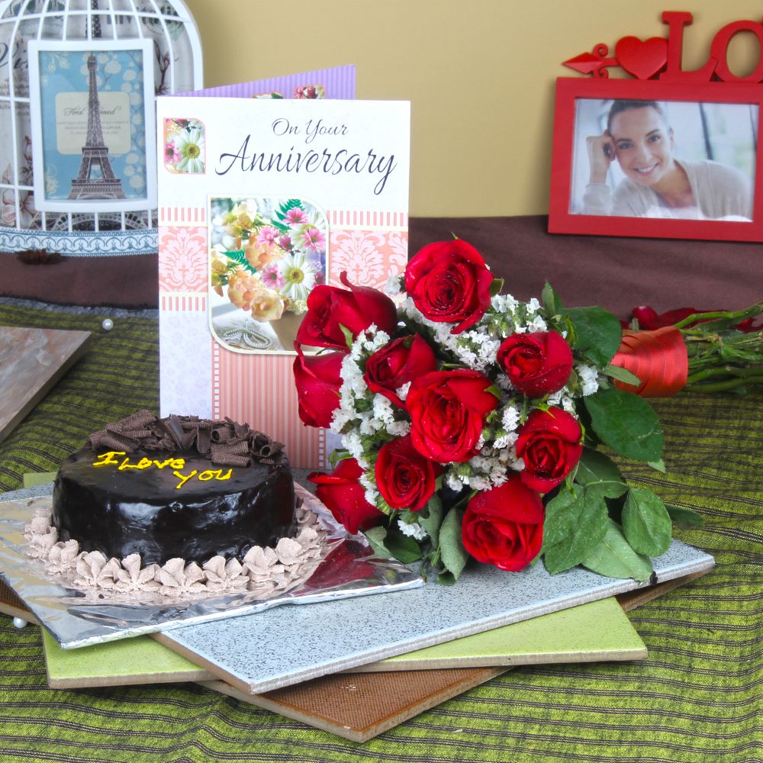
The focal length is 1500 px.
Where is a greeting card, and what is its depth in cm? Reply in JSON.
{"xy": [267, 242], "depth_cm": 108.3}
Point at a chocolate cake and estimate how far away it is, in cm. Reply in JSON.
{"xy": [174, 491], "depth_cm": 91.6}
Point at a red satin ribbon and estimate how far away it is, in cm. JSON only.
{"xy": [654, 362], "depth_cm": 117.5}
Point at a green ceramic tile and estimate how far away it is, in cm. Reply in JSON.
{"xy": [536, 643], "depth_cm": 87.2}
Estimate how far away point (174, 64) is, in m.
1.493
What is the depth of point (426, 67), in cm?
166.6
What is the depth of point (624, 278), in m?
1.601
